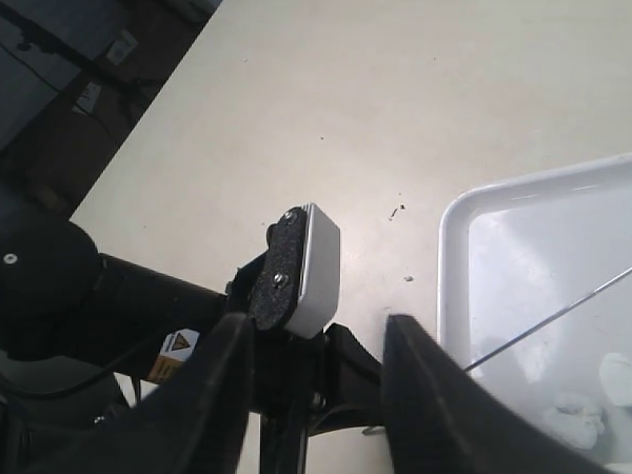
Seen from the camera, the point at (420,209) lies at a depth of 41.5 cm.
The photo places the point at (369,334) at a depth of 39.5 cm.
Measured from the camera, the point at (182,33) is 187.6 cm away.
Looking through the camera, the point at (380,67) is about 52.0 cm away.
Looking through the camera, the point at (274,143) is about 58.1 cm away.
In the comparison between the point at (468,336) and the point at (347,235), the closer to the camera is the point at (468,336).
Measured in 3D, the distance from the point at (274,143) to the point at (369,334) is 27.2 cm.
